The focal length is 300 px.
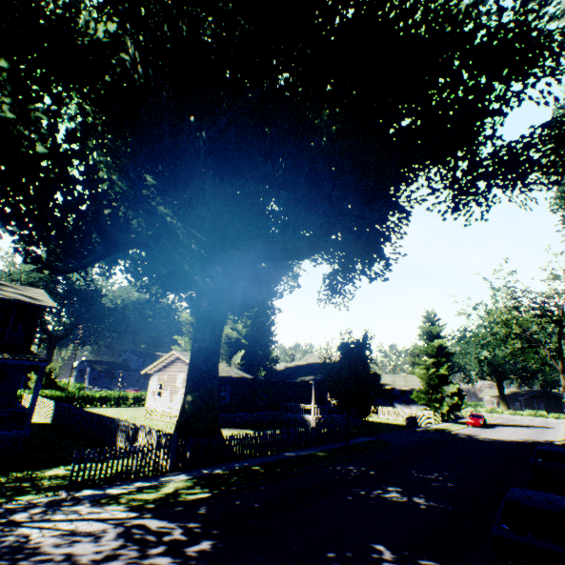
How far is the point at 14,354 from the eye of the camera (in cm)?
1576

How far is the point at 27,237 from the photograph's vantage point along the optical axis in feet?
42.8

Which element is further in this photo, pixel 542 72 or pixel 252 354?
pixel 252 354

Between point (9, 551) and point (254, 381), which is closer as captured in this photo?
point (9, 551)

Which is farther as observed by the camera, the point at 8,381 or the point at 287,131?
the point at 8,381

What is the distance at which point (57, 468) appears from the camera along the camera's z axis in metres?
12.8

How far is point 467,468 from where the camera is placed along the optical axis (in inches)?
681

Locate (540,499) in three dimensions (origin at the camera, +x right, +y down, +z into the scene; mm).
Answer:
(6127, 5164, 7411)

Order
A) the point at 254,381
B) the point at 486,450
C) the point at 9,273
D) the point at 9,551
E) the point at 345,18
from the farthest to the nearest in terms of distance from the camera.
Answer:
1. the point at 9,273
2. the point at 254,381
3. the point at 486,450
4. the point at 345,18
5. the point at 9,551

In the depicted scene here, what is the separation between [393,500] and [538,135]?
19127 mm

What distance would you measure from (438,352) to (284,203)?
132ft

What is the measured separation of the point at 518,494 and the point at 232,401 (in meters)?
25.0

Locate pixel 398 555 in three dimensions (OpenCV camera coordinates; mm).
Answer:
(2897, 6848, 7699)

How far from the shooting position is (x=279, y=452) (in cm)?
1812

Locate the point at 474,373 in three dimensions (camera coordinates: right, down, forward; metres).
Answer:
(46.04, 21.79, 74.82)

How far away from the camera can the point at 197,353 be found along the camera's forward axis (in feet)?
55.0

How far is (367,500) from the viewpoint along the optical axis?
37.3ft

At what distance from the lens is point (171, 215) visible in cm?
1307

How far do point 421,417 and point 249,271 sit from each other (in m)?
31.0

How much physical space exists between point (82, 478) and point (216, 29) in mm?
19460

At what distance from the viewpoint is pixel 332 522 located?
30.6 ft

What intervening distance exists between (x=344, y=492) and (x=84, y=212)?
16.8 metres

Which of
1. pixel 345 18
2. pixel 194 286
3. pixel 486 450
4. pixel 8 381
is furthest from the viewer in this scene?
pixel 486 450
